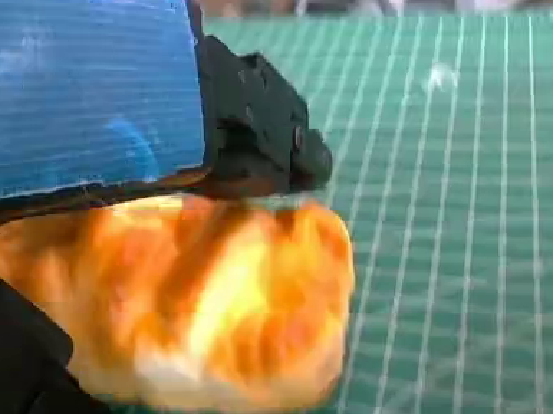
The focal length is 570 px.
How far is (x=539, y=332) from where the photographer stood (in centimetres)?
16.6

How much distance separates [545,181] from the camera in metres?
0.211

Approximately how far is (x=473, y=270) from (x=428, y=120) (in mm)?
82

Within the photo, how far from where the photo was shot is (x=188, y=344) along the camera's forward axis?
127mm

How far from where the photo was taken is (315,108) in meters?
0.260

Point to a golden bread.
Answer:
(178, 301)

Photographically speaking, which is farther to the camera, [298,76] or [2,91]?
[298,76]

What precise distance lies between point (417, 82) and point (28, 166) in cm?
22.8

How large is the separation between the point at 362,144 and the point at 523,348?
0.105 m

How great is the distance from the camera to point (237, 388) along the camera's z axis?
0.130 metres

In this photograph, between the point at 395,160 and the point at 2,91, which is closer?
the point at 2,91

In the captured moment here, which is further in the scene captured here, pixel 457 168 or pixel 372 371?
pixel 457 168

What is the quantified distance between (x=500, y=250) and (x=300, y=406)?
0.089 m

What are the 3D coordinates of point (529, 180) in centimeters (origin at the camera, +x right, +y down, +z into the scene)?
(8.8, -0.9, 21.2)

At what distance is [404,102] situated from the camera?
0.838ft

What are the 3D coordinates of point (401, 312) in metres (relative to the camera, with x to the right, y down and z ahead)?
(0.038, 0.032, 0.175)

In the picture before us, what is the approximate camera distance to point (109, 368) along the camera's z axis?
0.133 meters

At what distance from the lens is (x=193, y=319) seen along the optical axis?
0.128m
